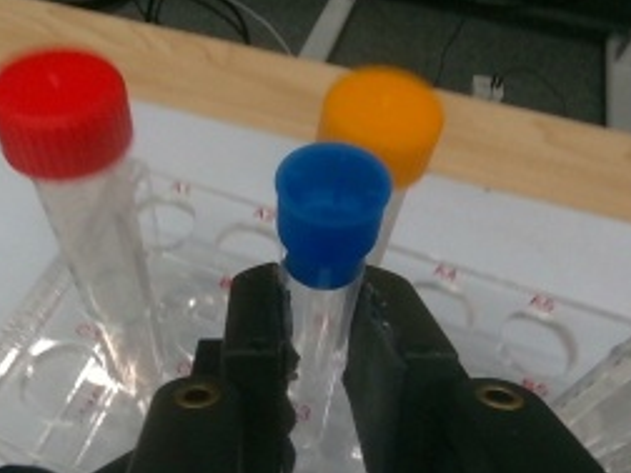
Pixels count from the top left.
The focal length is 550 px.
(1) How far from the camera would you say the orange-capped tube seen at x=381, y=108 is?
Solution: 4 in.
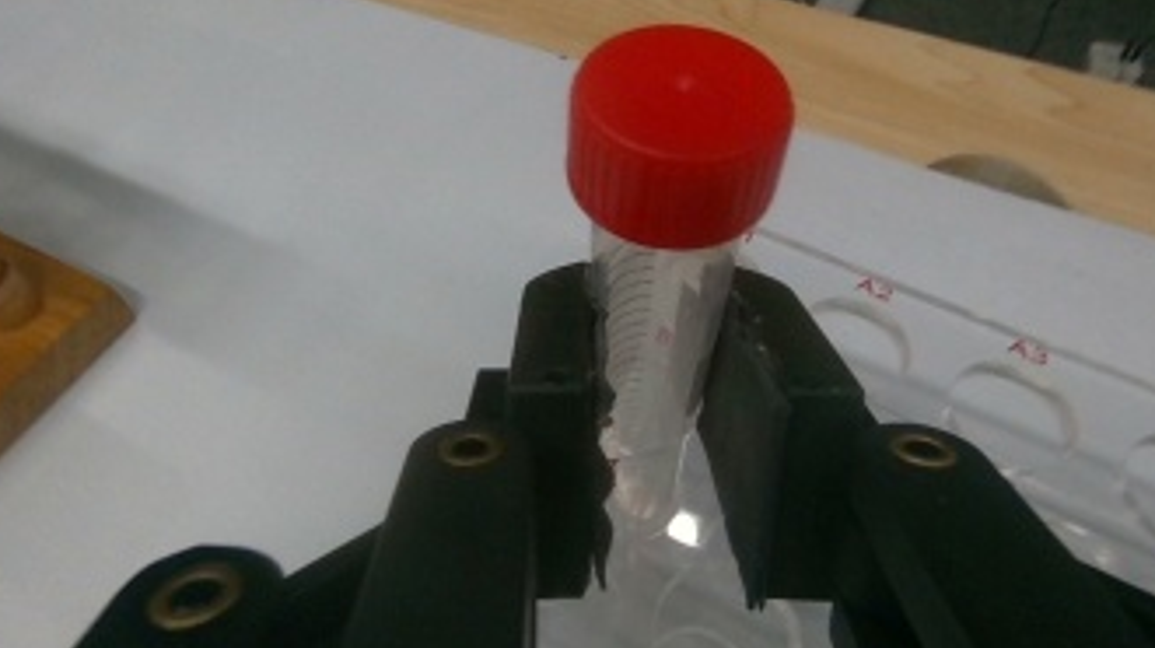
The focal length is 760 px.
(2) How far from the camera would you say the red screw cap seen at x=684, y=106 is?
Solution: 2 in.
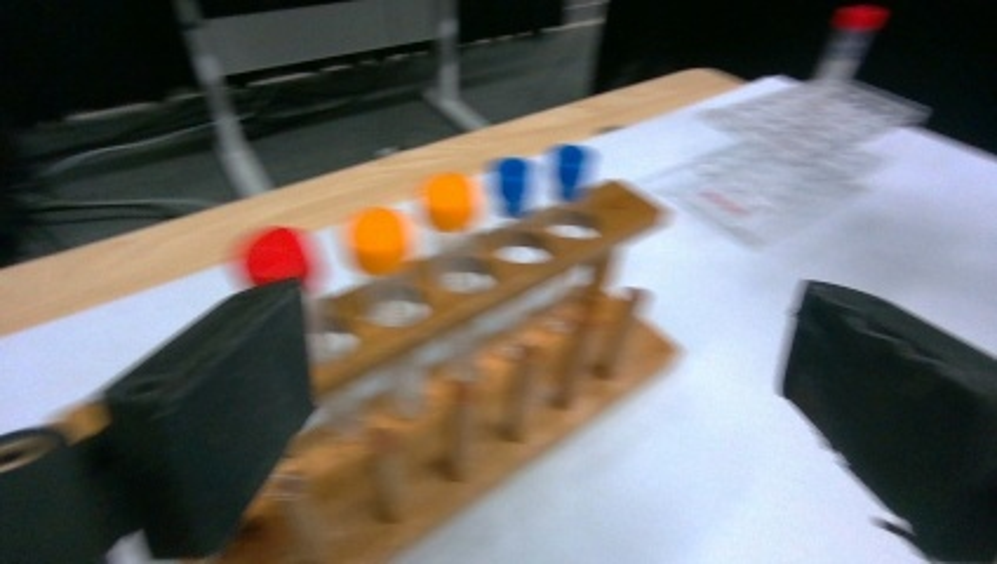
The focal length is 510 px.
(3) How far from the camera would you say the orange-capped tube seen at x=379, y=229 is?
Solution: 6 in.
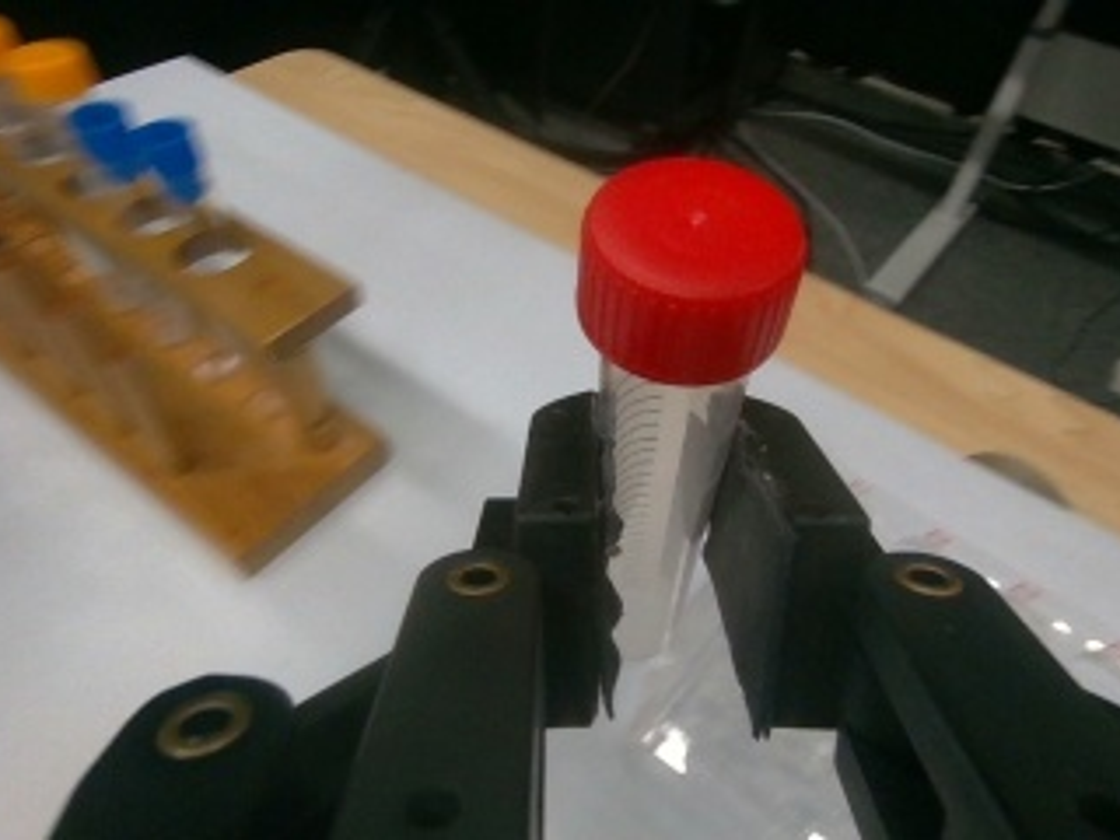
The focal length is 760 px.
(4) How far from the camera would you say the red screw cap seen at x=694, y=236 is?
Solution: 2 in.
